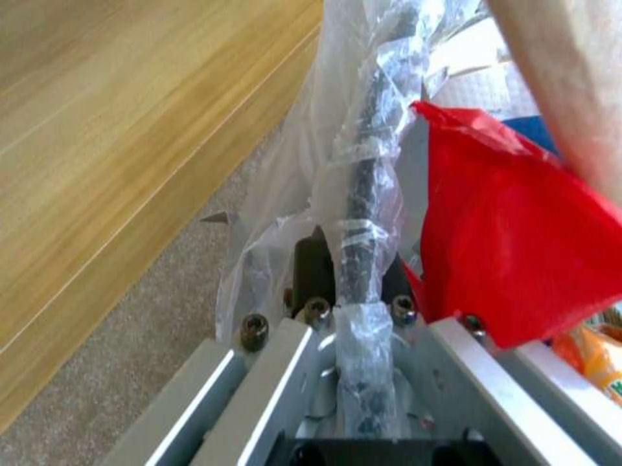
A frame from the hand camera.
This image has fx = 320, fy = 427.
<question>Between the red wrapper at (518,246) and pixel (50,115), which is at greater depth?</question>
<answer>pixel (50,115)</answer>
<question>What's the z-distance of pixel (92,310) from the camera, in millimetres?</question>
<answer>310 mm</answer>
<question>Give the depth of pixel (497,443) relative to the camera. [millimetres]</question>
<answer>66 mm</answer>
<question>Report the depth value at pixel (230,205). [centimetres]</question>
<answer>40.1 cm</answer>
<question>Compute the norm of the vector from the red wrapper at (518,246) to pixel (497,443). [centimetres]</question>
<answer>5.4 cm</answer>
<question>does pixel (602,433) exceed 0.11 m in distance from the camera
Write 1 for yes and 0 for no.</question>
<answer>0</answer>
